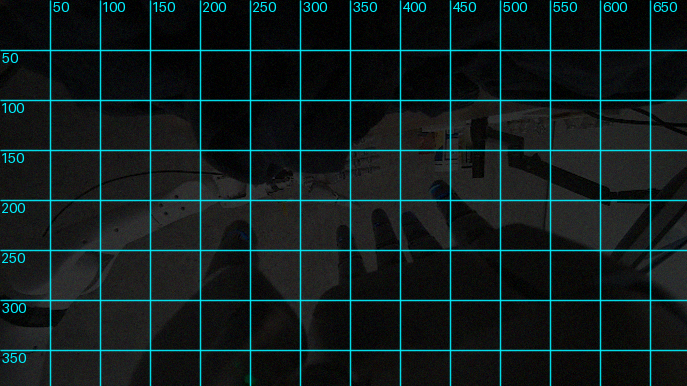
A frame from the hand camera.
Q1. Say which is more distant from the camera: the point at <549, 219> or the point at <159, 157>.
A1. the point at <549, 219>

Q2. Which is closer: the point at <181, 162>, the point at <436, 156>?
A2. the point at <181, 162>

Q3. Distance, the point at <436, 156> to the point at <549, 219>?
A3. 61.3 inches

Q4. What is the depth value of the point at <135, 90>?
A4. 4.1 inches

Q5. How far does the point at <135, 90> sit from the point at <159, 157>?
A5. 35.2 inches

